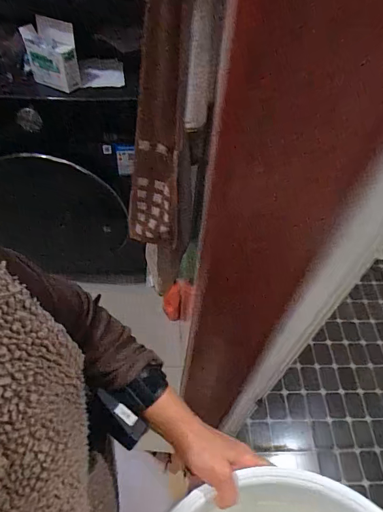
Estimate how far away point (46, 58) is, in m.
0.86
